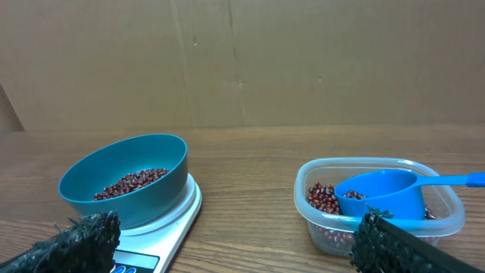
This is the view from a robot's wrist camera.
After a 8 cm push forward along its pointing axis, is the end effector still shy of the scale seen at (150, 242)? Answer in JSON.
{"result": true}
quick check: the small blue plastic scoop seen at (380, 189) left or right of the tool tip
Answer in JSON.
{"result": "right"}
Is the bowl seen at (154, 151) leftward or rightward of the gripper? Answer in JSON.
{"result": "left"}
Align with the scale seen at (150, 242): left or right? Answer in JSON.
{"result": "left"}
